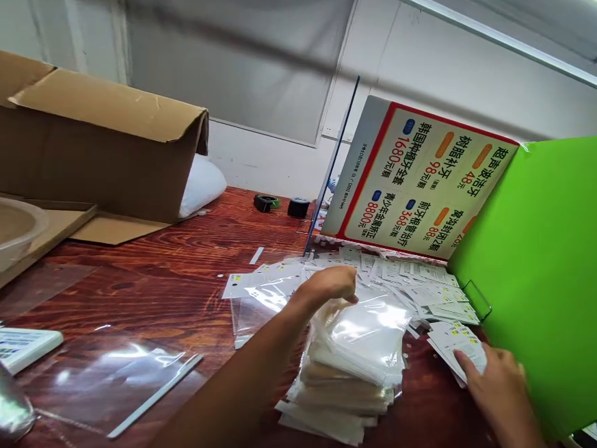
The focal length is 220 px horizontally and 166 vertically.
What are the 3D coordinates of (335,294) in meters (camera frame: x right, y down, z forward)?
(0.052, 0.132, 0.307)

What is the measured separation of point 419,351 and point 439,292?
9.08 inches

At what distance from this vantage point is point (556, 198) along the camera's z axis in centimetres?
37.7

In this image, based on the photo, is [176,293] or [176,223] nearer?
[176,293]

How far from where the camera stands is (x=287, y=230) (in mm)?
914

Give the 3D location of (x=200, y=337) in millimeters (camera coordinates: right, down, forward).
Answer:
(-148, 247, 432)

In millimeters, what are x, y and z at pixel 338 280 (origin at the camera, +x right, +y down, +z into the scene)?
(57, 109, 311)

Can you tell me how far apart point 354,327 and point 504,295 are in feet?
1.410

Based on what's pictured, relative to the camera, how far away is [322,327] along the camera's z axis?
342 millimetres

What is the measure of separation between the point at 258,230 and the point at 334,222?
27.2 cm

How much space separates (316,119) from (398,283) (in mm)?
1808

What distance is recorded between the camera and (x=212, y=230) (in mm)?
832

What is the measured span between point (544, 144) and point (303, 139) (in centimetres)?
167.9

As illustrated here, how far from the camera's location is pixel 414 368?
0.351 metres

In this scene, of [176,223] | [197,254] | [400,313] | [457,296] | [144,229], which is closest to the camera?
[400,313]

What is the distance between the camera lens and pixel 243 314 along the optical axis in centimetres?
47.6

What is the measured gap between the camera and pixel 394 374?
264 millimetres

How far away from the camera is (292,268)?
628 millimetres

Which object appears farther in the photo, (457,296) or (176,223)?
(176,223)

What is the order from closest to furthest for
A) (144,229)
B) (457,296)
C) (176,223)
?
(457,296) < (144,229) < (176,223)

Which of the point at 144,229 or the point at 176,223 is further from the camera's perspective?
the point at 176,223

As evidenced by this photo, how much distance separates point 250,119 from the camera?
1904mm

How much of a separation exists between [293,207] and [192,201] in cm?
36.9
